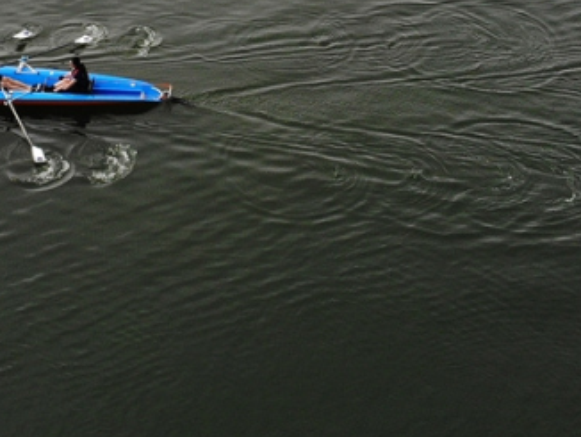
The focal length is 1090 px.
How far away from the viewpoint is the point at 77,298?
30.9 m

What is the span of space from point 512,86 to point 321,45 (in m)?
7.26

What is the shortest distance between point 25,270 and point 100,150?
19.8 feet

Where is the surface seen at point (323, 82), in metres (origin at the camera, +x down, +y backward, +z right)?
(-4.77, -38.22, 1.16)

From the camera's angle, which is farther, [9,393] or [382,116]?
[382,116]

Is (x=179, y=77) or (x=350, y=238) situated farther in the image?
(x=179, y=77)

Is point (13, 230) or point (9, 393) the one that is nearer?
point (9, 393)

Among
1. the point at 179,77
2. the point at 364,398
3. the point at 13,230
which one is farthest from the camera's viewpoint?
the point at 179,77

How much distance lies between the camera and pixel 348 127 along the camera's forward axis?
36266mm

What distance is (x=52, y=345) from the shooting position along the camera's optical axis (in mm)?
29518

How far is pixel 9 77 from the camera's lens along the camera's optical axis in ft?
125

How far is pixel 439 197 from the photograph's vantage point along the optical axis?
33.8 metres

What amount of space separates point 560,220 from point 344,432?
10.3m

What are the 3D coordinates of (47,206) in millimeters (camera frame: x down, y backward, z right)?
(-396, -34233, -7681)

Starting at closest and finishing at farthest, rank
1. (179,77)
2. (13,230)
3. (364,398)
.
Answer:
(364,398), (13,230), (179,77)

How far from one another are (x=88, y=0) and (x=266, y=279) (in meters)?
18.8

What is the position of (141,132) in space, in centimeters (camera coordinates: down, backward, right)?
(-291, -3678, -506)

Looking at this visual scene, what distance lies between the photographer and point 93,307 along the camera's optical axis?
100 feet

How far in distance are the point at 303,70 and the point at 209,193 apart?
7.11 m

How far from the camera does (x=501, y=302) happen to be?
30555mm

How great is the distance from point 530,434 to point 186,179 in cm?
1363

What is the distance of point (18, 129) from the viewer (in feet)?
123

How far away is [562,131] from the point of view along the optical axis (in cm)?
3606
